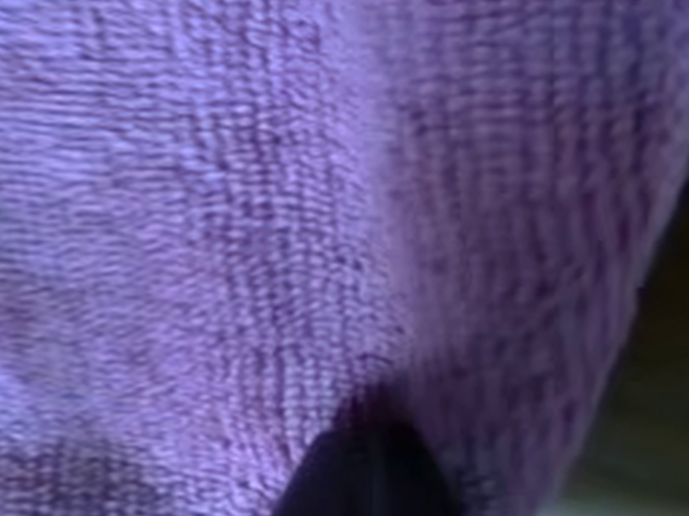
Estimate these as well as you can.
depth of the spot at pixel 367,411
[mm] Just the number.
=> 94
Quick one: depth of the spot at pixel 447,192? [mm] Just the number.
=> 82
I want to know how far the spot at pixel 68,514 is from the camera. [mm] Just the number.
=> 112
Let me know whether the spot at pixel 230,274 is farther from the camera than 200 mm. True or false?
=> False.
Please give distance of the spot at pixel 230,274 from the spot at pixel 68,514. [mm] Just the number.
=> 38
Distance of the spot at pixel 238,470 from the lens? [mm] Just the number.
=> 103
what depth is the spot at pixel 48,335 at
[mm] Just the number.
=> 104
Does the spot at pixel 350,499 fall at a range of less than 100 mm from the camera? True or false?
=> True.
